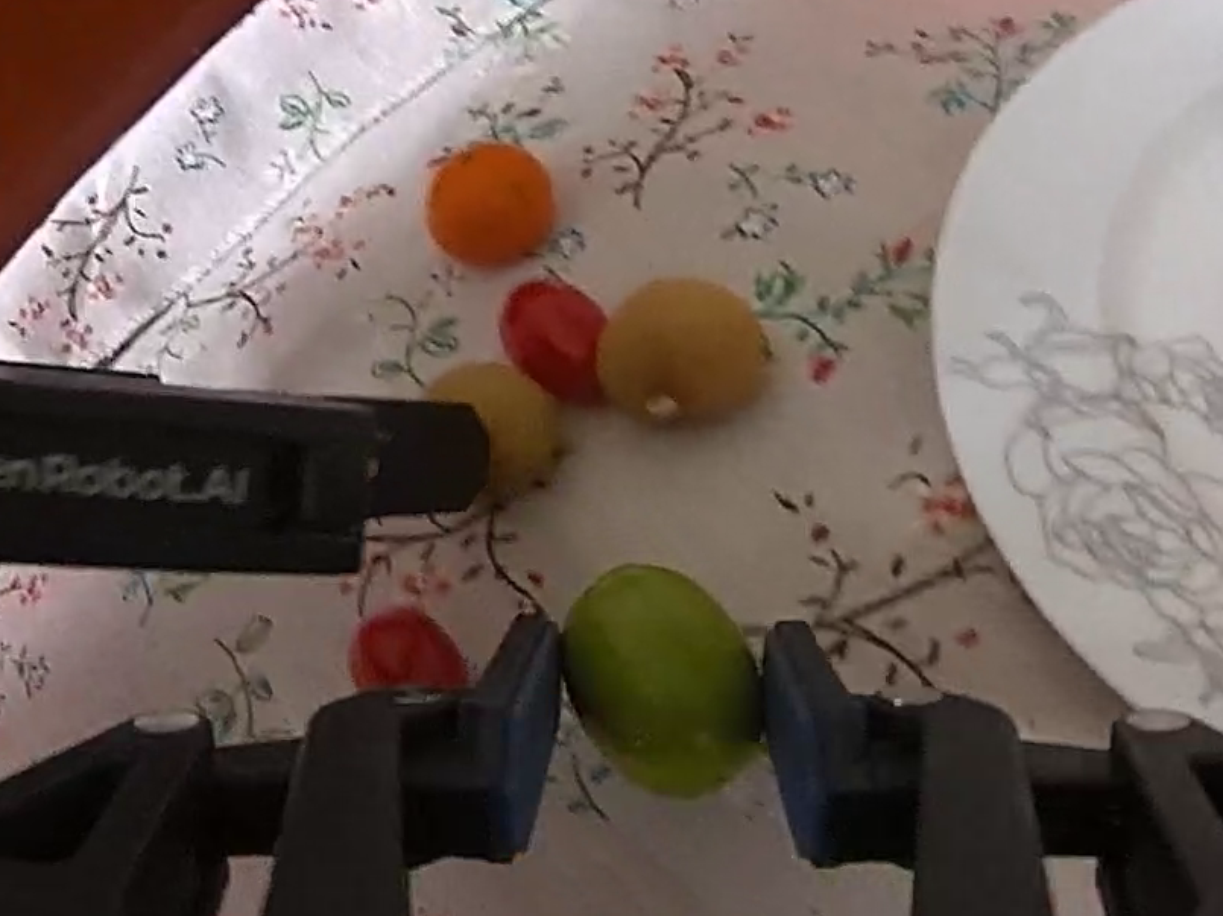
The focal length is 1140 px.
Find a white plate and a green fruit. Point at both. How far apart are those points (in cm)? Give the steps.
White plate: pixel (1112, 210), depth ≈ 20.0 cm
Green fruit: pixel (664, 676), depth ≈ 12.9 cm
Difference in the image plane ≈ 10.9 cm
Depth difference = 20.0 - 12.9 = 7.1 cm
Straight-line distance = sqrt(difference in the image plane^2 + depth difference^2) = sqrt(10.9^2 + 7.1^2) = 13.0 cm
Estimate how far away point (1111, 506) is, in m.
0.16
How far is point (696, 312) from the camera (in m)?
0.20
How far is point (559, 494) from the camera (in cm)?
21.6
